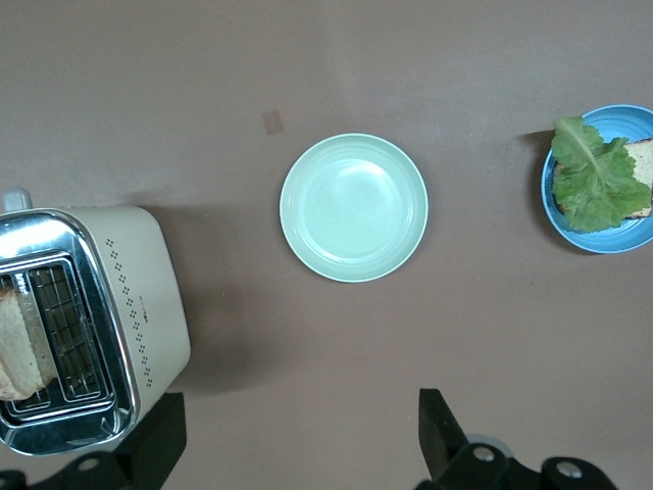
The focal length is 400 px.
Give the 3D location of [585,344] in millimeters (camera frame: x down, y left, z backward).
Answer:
(141, -378, -580)

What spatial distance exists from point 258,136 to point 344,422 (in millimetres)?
435

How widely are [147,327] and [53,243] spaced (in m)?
0.130

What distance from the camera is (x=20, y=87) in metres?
0.530

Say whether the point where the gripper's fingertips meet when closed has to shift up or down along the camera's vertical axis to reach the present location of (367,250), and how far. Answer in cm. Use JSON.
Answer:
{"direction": "up", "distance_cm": 6.0}

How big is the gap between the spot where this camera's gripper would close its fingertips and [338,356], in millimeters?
428

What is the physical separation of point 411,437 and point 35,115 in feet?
2.319

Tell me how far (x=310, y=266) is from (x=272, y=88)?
24.7 cm

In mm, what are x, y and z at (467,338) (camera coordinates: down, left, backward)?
(131, -202, -578)

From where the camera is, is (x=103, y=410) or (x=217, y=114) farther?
(x=217, y=114)

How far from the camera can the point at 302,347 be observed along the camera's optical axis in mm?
578

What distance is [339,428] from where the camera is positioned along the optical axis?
0.595 m

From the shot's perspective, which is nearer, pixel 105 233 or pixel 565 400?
pixel 105 233

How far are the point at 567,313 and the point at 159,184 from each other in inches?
24.17

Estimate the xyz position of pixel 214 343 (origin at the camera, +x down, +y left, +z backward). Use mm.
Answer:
(138, 168, -577)

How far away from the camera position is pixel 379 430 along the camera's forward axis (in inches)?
23.44

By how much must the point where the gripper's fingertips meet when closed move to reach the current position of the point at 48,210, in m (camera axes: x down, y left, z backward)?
(-0.099, 0.259, -0.211)

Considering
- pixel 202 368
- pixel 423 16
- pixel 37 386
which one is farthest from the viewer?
pixel 202 368

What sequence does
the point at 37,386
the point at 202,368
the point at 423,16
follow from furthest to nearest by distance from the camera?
the point at 202,368
the point at 423,16
the point at 37,386

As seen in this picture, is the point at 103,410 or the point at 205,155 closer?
the point at 103,410

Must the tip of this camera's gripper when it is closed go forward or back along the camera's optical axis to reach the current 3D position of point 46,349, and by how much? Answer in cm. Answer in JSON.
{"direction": "forward", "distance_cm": 22.9}

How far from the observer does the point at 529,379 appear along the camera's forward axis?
23.08 inches

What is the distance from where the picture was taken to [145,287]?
456 millimetres

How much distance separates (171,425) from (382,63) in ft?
1.696

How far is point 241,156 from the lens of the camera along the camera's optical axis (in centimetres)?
54.4

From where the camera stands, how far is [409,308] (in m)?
0.572

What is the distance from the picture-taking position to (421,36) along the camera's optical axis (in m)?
0.526
